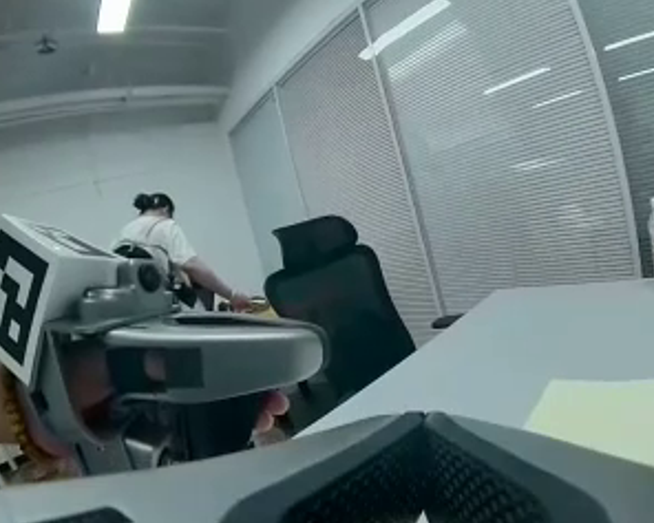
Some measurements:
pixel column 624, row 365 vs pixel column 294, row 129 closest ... pixel column 624, row 365
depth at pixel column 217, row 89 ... 3.11 m
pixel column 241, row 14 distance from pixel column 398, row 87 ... 2.04 m
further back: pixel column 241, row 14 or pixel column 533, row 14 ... pixel column 241, row 14
